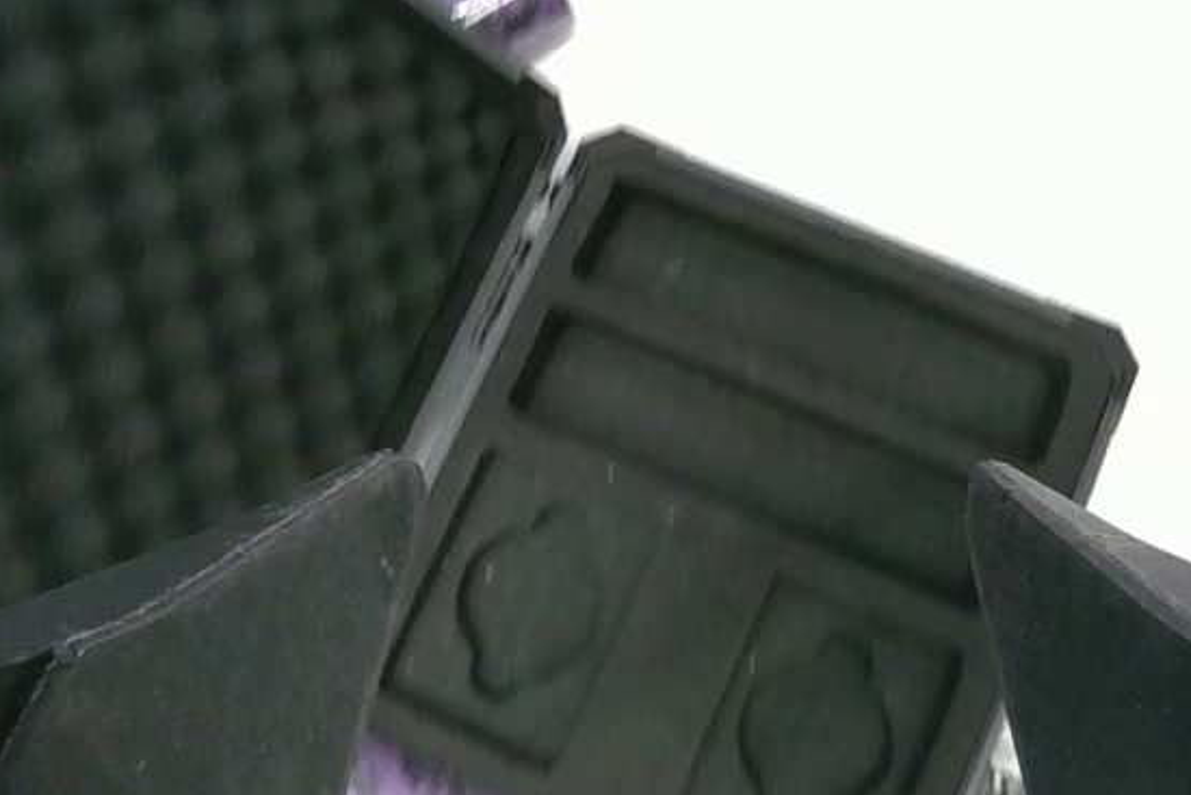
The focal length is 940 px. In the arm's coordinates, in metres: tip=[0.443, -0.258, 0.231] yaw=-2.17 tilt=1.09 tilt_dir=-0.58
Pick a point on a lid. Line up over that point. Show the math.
Lid: at (128, 330)
Going straight down, the gripper lands at: (726, 525)
Gap right in the picture ≈ -0.169 m
Gap up in the picture ≈ 0.051 m
Picture right, in the arm's axes = (cos(yaw), sin(yaw)) = (cos(-2.17), sin(-2.17)) = (-0.564, -0.826)
Picture up, in the arm's axes = (-sin(yaw), cos(yaw)) = (0.826, -0.564)
Move = gap right * picture right + gap up * picture up = -0.169 * (-0.564, -0.826) + 0.051 * (0.826, -0.564) = (0.137, 0.111) m
Goal = tip + move = (0.443, -0.258) + (0.137, 0.111) = (0.580, -0.147) m
Distance to move = sqrt(0.137^2 + 0.111^2) = 0.176 m
Lined up before moving (within 0.02 m)? 0.176 >= 0.02, so no
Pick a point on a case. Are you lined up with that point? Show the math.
Case: at (282, 252)
Going straight down, the gripper lands at: (726, 525)
Gap right in the picture ≈ -0.136 m
Gap up in the picture ≈ 0.080 m
Picture right, in the arm's axes = (cos(yaw), sin(yaw)) = (cos(-2.17), sin(-2.17)) = (-0.564, -0.826)
Picture up, in the arm's axes = (-sin(yaw), cos(yaw)) = (0.826, -0.564)
Move = gap right * picture right + gap up * picture up = -0.136 * (-0.564, -0.826) + 0.080 * (0.826, -0.564) = (0.143, 0.067) m
Goal = tip + move = (0.443, -0.258) + (0.143, 0.067) = (0.586, -0.191) m
Distance to move = sqrt(0.143^2 + 0.067^2) = 0.158 m
Lined up (within 0.02 m)? 0.158 >= 0.02, so no
